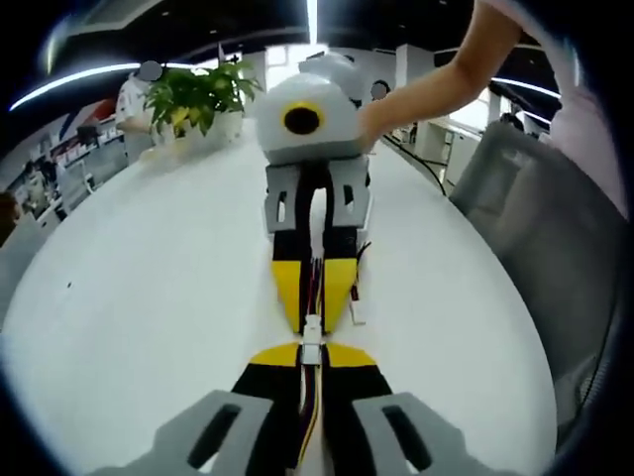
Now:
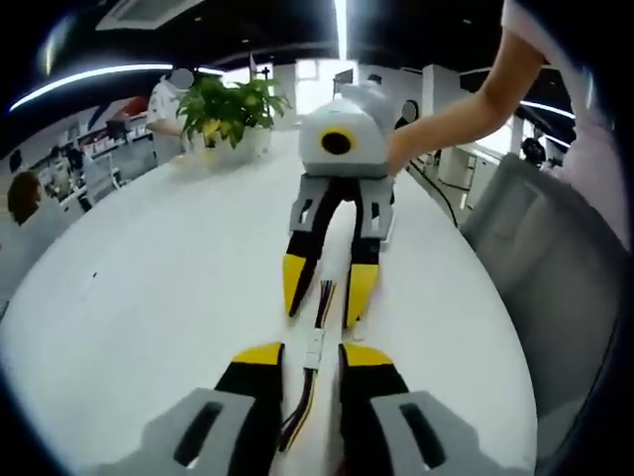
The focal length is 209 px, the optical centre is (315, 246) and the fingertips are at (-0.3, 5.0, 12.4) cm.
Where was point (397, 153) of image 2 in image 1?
[370, 127]
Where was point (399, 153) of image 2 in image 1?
[372, 127]
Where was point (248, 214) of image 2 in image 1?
[220, 199]
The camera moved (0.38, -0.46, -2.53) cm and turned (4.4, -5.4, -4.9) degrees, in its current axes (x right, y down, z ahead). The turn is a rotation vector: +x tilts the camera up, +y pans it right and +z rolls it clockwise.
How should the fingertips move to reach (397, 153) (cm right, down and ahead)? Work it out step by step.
In image 1: (370, 127)
Lens distortion: too large to triangulate
Depth ≈ 21.9 cm
Right of the camera ≈ 9.9 cm
Down from the camera ≈ -11.1 cm
Offset = (right, down, depth) − fingertips = (9.9, -11.1, 21.9) − (-0.3, 5.0, 12.4) = (10.2, -16.1, 9.5) cm
If I closed now, would that point be between the fingertips? no
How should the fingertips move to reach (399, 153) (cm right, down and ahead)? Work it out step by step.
In image 1: (372, 127)
Lens distortion: too large to triangulate
Depth ≈ 22.1 cm
Right of the camera ≈ 10.3 cm
Down from the camera ≈ -11.3 cm
Offset = (right, down, depth) − fingertips = (10.3, -11.3, 22.1) − (-0.3, 5.0, 12.4) = (10.6, -16.3, 9.7) cm
If I closed now, would that point be between the fingertips? no
